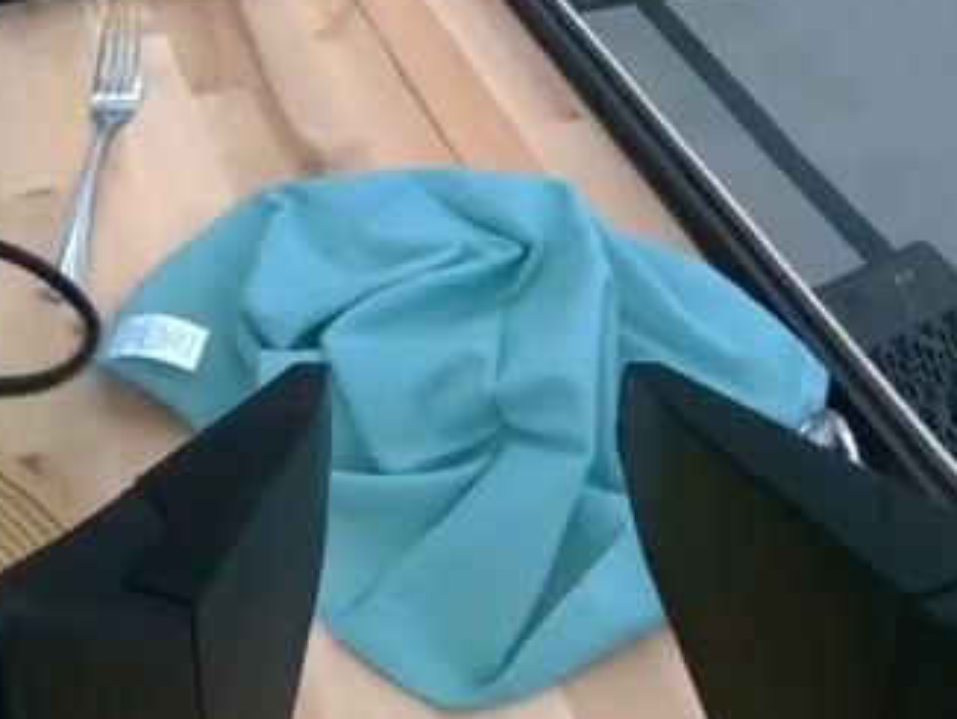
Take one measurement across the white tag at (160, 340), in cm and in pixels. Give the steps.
Physical span ~ 4.0 cm
Opposite edges: (115, 333), (202, 347)
Apparent span = sqrt((202 - 115)**2 + (347 - 333)**2) = 88 px
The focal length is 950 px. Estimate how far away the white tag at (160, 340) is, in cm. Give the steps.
Depth = focal length * physical span / apparent span = 950 * 4.0 / 88 = 43.2 cm
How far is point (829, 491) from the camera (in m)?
0.072
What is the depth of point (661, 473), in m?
0.092
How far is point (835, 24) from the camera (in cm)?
210.4
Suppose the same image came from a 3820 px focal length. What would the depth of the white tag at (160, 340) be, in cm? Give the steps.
Depth = focal length * physical span / apparent span = 3820 * 4.0 / 88 = 173.6 cm
